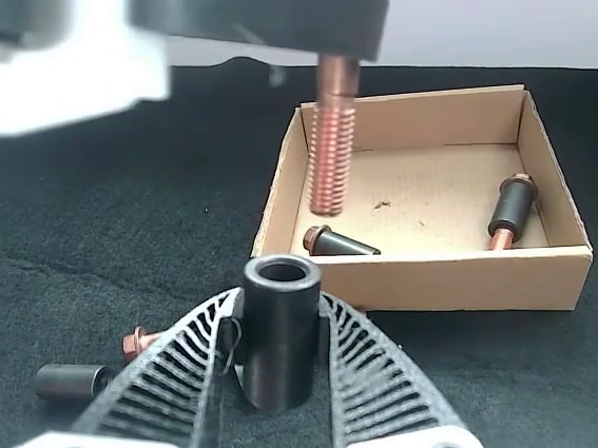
1. Could you estimate how far the loose sleeve at (71, 381) is from the camera? (Unit: centimetres)
24.5
2. What's the 3D distance the loose sleeve at (71, 381) to the dark sleeve at (278, 344)? (Unit: centimetres)
17.8
3. Need depth of the spot at (159, 395) from the camera. (Unit: centimetres)
9.0
4. What's the camera's distance to the dark sleeve at (278, 344)? (Unit: centimetres)
11.8
5. I want to know how far the spot at (532, 391) is from the camera. (Unit: centimetres)
21.6
6. How far back from the lens is the spot at (575, 111)? (Unit: centimetres)
36.7
7. How far off is the spot at (545, 151) from whoever took this picture? (Unit: centimetres)
27.8
